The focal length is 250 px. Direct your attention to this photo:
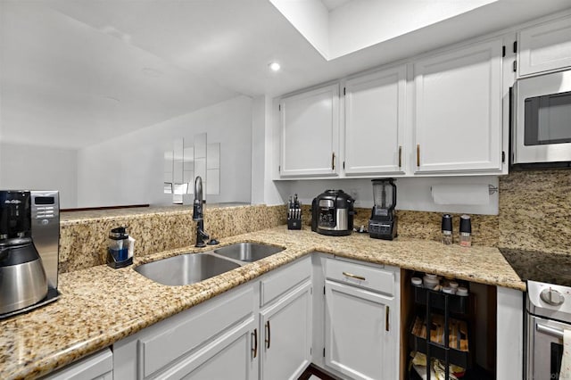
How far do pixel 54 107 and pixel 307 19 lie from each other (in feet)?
12.7

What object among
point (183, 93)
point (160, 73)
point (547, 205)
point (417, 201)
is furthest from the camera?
point (183, 93)

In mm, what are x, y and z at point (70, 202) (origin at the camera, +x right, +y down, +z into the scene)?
(-5637, 315, 6500)

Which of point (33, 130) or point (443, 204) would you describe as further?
point (33, 130)

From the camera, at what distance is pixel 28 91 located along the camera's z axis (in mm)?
2844

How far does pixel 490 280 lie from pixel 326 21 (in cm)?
173

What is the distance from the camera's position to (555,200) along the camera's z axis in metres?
1.41

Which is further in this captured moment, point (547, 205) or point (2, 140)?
point (2, 140)

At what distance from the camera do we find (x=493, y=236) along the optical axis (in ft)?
5.14

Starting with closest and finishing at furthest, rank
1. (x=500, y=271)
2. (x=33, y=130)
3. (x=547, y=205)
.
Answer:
(x=500, y=271) → (x=547, y=205) → (x=33, y=130)

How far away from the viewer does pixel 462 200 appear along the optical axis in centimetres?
162

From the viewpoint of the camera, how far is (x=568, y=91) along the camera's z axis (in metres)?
1.15

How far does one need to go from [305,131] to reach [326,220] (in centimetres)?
78

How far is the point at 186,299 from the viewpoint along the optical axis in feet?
2.83

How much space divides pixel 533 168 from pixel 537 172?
0.80 ft

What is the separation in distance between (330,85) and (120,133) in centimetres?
455

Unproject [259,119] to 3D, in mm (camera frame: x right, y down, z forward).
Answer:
(-245, -660, 2311)

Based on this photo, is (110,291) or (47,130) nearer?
(110,291)

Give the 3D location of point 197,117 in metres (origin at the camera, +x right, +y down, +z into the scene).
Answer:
(-1.17, -0.97, 3.31)

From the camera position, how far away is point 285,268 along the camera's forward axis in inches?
54.1

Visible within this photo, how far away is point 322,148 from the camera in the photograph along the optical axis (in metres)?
2.03

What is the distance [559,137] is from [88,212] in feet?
8.57

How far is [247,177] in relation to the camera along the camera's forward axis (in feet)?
8.77
